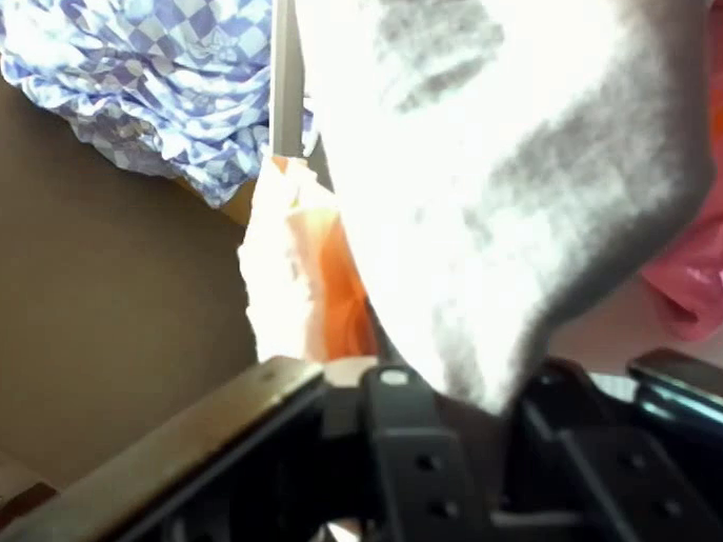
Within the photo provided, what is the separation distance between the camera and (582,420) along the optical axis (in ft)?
0.42

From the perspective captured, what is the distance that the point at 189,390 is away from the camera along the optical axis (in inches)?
20.14

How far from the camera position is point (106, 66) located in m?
0.51

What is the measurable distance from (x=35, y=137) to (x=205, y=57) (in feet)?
0.55

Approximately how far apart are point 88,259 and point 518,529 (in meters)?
0.48

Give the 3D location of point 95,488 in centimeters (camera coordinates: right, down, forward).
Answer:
(-3.5, 2.9, 9.9)

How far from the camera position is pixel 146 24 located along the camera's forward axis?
483 mm

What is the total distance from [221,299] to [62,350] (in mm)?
130

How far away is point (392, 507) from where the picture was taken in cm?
9.0

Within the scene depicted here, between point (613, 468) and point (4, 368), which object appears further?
point (4, 368)

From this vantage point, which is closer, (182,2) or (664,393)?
(664,393)

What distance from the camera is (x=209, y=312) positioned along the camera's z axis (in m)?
0.56

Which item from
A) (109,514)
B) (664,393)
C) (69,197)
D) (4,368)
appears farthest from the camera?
(69,197)

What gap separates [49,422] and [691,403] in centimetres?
40.4

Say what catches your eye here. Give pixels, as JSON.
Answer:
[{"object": "t-shirt", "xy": [519, 131]}]

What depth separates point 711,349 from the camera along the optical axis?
0.50 meters

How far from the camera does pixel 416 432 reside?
109 mm

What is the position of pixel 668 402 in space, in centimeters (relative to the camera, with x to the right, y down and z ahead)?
(4.9, 2.1, 12.9)
